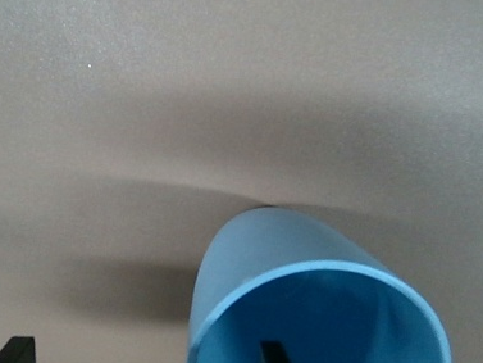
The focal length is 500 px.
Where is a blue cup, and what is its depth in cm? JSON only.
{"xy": [342, 350], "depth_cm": 20.7}
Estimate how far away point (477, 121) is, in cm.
23.1
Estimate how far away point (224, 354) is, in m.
0.20
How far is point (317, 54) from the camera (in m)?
0.23
